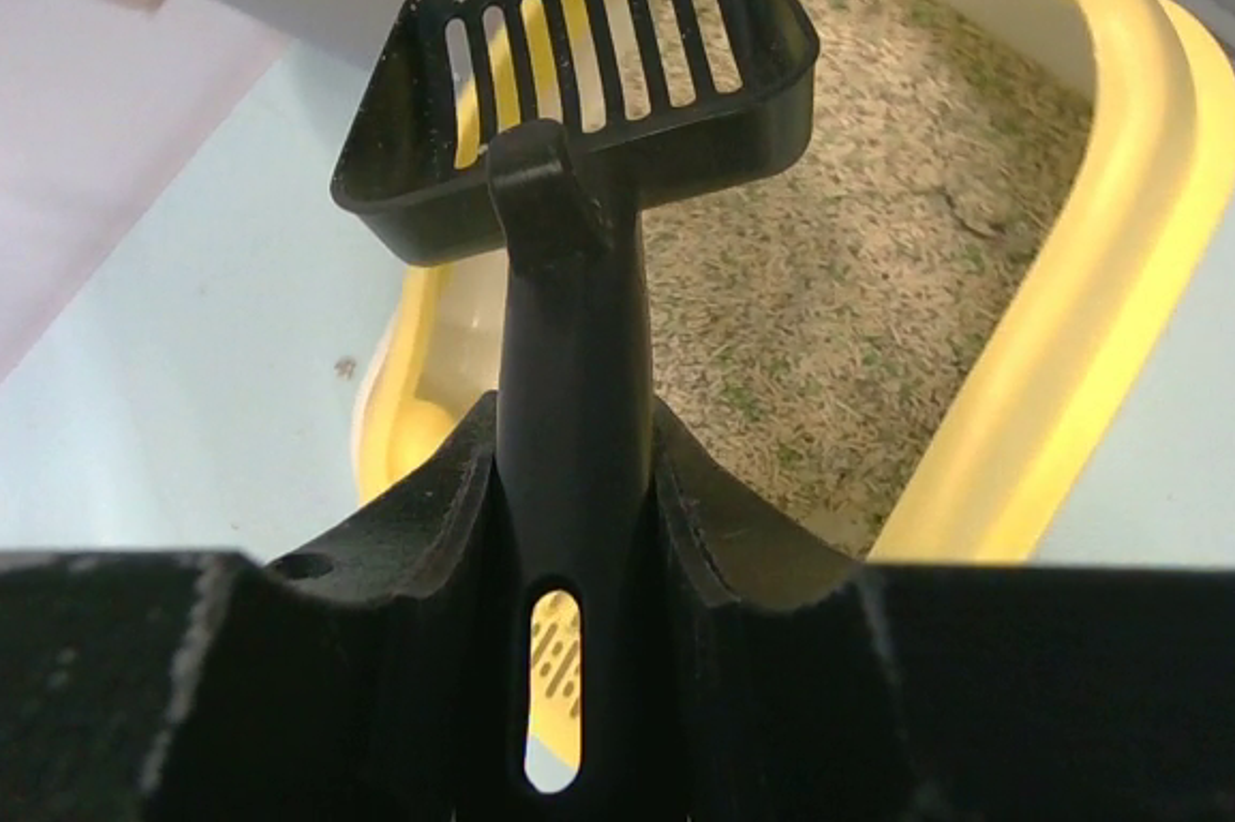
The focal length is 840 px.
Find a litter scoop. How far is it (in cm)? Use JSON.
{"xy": [546, 189], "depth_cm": 11.9}
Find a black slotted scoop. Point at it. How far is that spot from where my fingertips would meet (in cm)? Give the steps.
Where the fingertips would meet: pixel (576, 413), depth ≈ 14.9 cm
Black slotted scoop: pixel (441, 217), depth ≈ 16.0 cm
Ahead = object depth - fingertip depth = 16.0 - 14.9 = 1.1 cm
Right of the fingertips ≈ -2.6 cm
Down from the fingertips ≈ -3.6 cm
Straight-line distance = √(ahead² + right² + down²) = √(1.1² + (-2.6)² + (-3.6)²) = 4.6 cm
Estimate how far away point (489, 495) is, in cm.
10.4
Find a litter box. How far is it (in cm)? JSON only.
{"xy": [1041, 392], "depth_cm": 23.4}
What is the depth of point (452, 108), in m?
0.207
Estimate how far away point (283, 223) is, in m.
0.630
